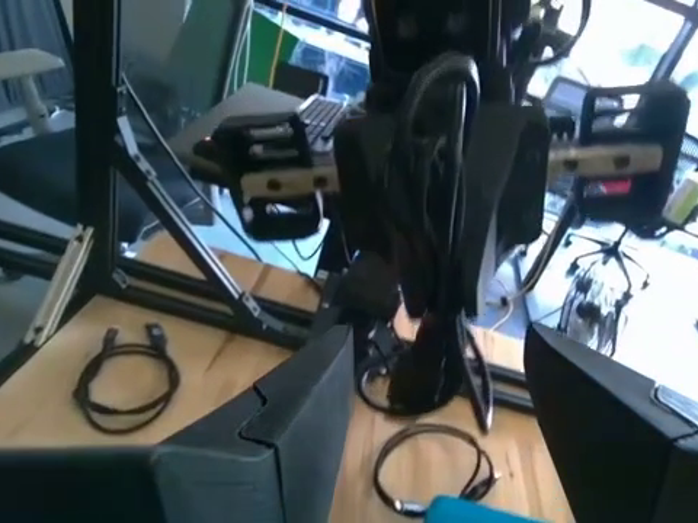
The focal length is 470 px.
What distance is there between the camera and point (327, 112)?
1312mm

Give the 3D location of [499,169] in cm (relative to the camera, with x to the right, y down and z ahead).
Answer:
(5.0, -3.1, 15.2)

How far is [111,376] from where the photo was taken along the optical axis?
59.6 centimetres

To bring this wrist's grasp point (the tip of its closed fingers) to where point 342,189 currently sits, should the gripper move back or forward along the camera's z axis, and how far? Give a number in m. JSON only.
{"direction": "forward", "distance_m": 0.079}

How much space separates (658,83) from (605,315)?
226.4 centimetres

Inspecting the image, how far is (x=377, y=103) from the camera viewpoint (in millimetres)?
196

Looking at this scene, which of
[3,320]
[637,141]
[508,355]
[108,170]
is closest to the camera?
[637,141]

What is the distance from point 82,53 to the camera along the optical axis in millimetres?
521

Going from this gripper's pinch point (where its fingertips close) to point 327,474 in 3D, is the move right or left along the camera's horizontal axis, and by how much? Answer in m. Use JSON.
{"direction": "left", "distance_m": 0.026}

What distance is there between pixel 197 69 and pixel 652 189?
1620 mm

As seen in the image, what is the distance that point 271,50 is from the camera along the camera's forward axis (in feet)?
10.691

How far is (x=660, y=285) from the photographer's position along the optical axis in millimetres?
3157

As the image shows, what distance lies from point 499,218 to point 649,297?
368.3 cm

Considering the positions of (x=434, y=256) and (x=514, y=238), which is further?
(x=514, y=238)

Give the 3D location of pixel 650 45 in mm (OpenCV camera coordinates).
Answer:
(2132, -1533, 3095)

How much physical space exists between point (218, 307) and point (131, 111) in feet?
0.955

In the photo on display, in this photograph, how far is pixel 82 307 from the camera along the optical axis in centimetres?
67.3

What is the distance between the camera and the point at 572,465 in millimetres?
80

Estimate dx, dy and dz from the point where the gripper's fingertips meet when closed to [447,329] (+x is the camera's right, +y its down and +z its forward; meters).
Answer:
(0.005, 0.000, 0.023)

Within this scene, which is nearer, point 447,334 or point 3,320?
point 447,334

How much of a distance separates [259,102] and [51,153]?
0.686m

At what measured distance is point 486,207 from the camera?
0.142 m

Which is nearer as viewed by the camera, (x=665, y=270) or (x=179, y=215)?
(x=179, y=215)

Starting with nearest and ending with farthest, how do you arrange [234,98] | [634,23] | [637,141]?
1. [637,141]
2. [234,98]
3. [634,23]

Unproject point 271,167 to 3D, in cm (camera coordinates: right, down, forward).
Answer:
(-3.2, -4.0, 20.6)

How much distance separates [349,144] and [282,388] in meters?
0.119

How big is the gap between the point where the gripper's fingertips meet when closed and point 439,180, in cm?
4.1
